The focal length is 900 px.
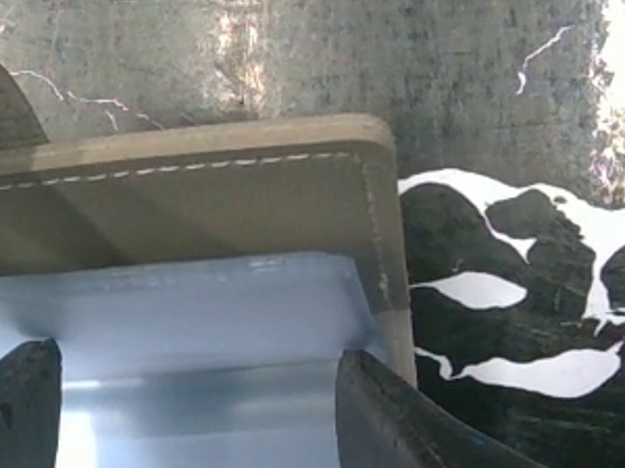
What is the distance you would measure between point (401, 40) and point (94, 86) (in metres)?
0.057

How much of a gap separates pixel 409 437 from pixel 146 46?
9.6 cm

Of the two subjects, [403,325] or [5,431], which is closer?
[5,431]

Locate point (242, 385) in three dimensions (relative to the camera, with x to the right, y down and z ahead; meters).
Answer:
(-0.013, 0.027, 0.157)

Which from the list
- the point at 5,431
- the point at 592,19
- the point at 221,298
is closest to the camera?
the point at 5,431

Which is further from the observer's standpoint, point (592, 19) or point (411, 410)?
point (592, 19)

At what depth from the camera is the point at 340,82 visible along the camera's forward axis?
0.164 metres

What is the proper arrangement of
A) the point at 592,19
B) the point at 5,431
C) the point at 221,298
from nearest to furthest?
1. the point at 5,431
2. the point at 221,298
3. the point at 592,19

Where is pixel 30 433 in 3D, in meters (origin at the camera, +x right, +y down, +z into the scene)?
(-0.040, 0.028, 0.122)

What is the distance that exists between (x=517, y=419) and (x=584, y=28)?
0.227 feet

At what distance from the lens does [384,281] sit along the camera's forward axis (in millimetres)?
134

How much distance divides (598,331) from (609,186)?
25mm

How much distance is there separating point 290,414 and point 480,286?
4.1 cm

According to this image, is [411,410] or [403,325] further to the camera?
[403,325]

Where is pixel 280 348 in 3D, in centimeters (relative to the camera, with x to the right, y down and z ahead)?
(-0.6, 1.9, 15.0)

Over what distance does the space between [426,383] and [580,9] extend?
70mm

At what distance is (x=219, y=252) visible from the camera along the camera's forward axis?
123 millimetres

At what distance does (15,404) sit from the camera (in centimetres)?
11.4

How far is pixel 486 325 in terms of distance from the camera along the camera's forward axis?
16.5cm

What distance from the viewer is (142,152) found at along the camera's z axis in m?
0.105

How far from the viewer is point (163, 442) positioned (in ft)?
0.525

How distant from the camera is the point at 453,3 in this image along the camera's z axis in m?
0.161

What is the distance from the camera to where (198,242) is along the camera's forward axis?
0.121m
